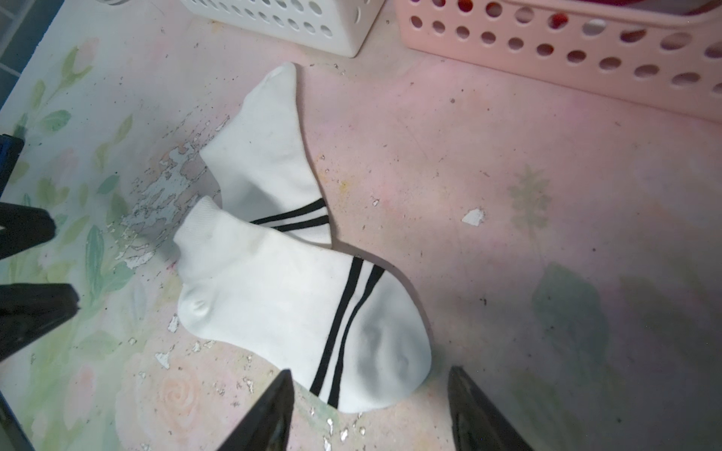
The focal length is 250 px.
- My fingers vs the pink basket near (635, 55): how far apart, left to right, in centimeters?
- right by 12.2 centimeters
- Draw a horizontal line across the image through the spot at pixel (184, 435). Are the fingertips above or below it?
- above
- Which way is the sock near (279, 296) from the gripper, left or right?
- left
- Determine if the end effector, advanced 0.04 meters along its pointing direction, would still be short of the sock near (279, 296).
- yes
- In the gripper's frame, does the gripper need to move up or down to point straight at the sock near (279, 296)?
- down
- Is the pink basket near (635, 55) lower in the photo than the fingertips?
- no
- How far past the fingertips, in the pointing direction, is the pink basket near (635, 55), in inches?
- 3.0 inches
